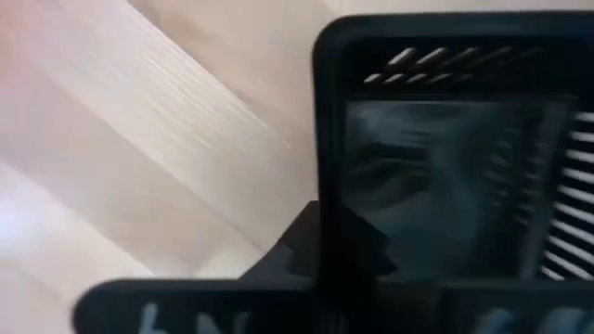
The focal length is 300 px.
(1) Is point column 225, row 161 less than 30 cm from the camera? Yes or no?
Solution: Yes.
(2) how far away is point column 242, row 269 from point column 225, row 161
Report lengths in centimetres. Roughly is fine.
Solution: About 5 cm.
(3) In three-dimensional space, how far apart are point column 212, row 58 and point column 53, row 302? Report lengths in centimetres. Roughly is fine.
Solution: About 15 cm.
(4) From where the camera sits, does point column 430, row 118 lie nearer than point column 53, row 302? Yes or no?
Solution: Yes.
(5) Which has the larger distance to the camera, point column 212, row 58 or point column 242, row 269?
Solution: Point column 242, row 269.
